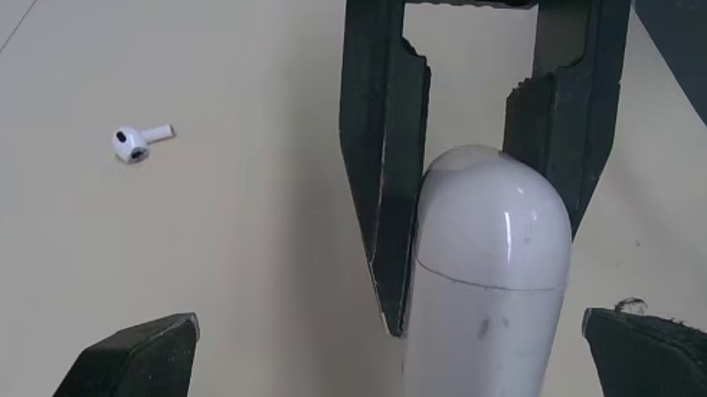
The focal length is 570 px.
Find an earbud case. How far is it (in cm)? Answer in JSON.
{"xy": [488, 308], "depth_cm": 8.1}
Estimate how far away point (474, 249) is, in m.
0.081
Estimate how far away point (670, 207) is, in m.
0.234
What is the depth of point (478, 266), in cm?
8.0
